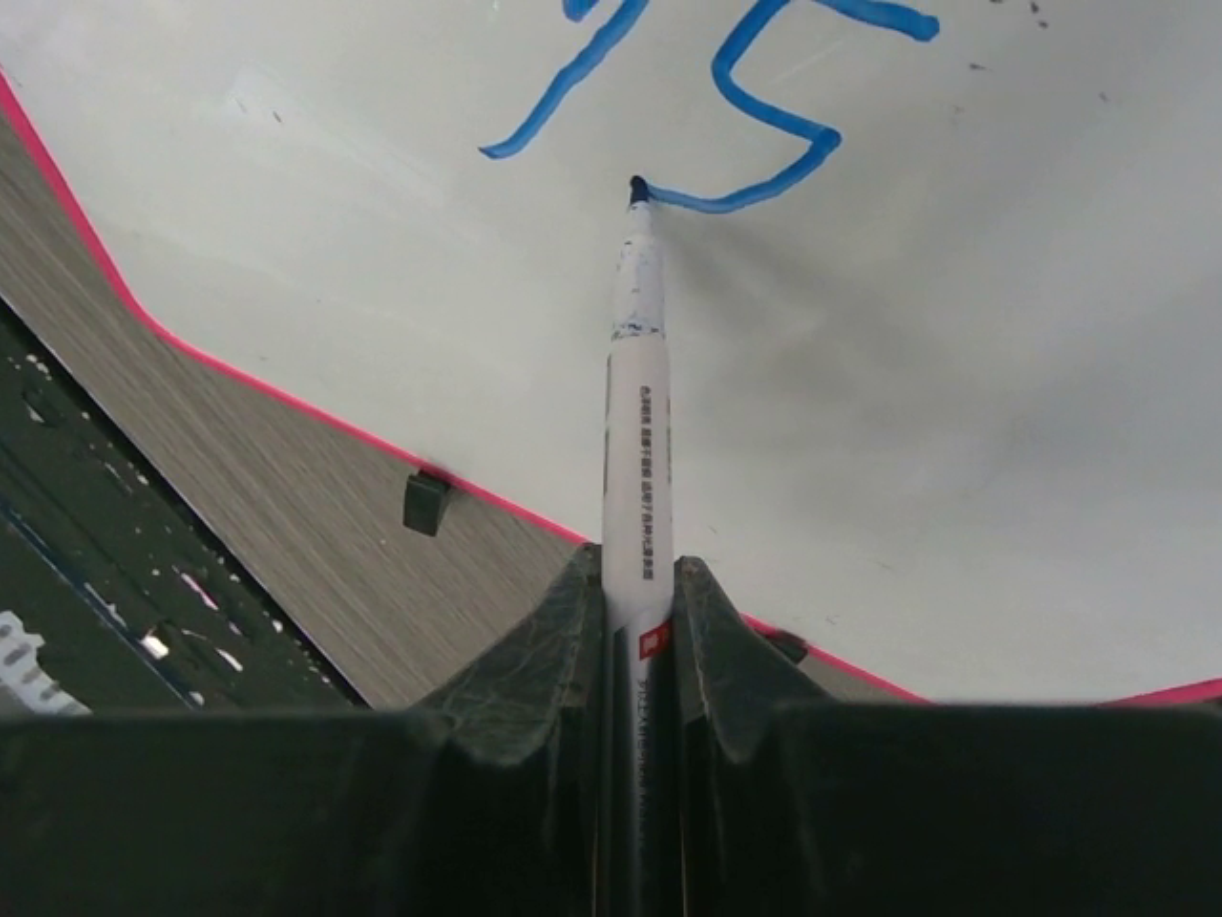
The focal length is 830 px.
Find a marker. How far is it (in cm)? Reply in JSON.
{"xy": [636, 879], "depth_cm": 9.2}
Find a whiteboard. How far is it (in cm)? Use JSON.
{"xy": [1075, 277], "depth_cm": 12.9}
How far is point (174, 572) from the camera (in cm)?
35.0
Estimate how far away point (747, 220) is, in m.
0.15
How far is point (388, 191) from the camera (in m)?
0.18
